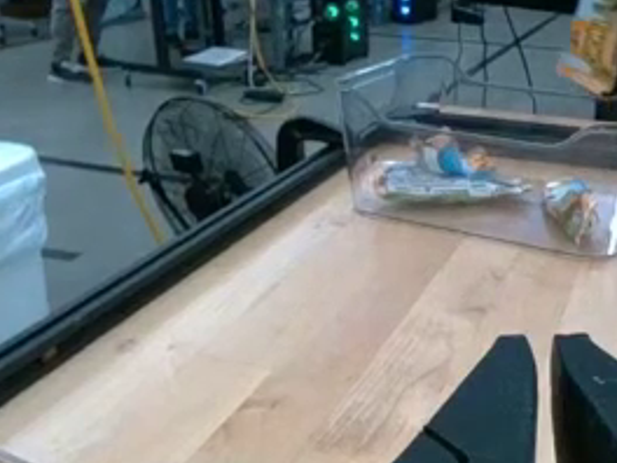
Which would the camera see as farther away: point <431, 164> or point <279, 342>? Point <431, 164>, by depth.
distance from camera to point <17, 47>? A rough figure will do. I'd say 573 cm.
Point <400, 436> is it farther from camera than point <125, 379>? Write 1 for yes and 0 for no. 0
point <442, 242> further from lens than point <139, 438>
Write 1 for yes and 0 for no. 1
